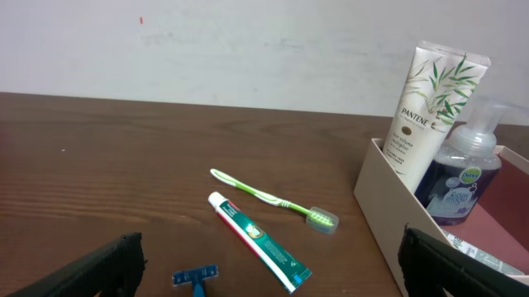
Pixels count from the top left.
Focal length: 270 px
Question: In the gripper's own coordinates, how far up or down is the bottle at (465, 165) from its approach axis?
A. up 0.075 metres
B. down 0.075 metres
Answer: B

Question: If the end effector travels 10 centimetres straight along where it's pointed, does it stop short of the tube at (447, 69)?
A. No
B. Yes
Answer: B

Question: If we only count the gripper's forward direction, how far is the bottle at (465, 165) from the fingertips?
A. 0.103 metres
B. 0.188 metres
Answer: B

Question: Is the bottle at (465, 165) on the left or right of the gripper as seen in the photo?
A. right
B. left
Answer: A

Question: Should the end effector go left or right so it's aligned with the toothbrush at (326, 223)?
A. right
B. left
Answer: A

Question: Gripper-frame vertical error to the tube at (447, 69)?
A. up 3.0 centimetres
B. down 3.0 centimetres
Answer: A

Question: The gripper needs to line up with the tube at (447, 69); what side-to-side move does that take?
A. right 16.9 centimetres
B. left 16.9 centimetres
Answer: A

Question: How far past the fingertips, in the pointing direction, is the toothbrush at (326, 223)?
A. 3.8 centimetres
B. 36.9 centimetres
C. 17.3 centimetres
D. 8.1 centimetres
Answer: C

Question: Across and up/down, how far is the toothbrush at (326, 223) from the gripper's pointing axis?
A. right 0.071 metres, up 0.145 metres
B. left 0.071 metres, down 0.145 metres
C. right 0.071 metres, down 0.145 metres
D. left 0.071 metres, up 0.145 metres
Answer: C

